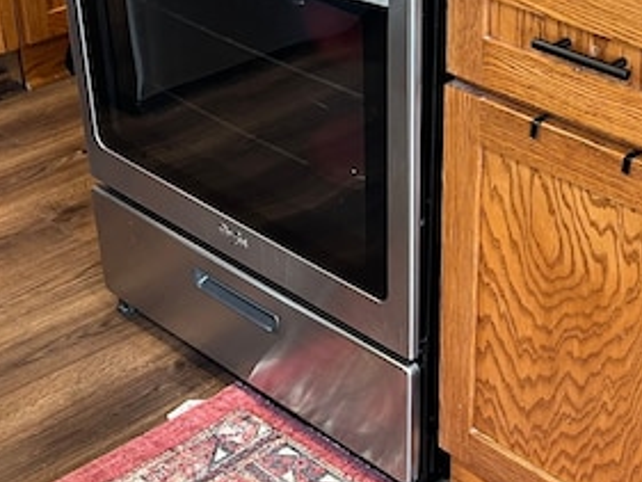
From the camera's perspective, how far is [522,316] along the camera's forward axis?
169 centimetres

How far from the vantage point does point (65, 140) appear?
3.06 metres

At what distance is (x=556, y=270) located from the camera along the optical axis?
1.62m

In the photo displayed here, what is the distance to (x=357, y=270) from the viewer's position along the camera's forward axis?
6.14ft

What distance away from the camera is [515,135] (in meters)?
1.60

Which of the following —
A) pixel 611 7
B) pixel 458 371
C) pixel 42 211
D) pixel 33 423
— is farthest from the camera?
pixel 42 211

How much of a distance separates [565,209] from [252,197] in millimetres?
587

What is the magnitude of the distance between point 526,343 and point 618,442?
0.17 meters

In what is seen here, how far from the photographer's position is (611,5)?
4.70ft

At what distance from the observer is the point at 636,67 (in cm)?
144

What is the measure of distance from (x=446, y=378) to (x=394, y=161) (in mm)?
320

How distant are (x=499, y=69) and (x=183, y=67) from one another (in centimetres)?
62

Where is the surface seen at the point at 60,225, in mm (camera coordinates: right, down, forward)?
(-511, -30, 2727)

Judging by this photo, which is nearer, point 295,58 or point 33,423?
point 295,58

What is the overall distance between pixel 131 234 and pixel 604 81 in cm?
103

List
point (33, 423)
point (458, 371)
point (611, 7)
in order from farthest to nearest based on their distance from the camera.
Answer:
point (33, 423) → point (458, 371) → point (611, 7)

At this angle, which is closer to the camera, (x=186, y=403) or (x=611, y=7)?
(x=611, y=7)

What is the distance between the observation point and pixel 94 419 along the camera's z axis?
218 centimetres

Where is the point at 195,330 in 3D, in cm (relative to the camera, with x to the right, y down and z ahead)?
(-21, 15, 226)

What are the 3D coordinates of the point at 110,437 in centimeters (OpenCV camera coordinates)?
(-33, 31, 214)

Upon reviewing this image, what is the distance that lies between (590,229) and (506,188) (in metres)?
0.13

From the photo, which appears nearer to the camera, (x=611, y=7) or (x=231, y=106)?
(x=611, y=7)

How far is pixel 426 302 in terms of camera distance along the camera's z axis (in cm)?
183
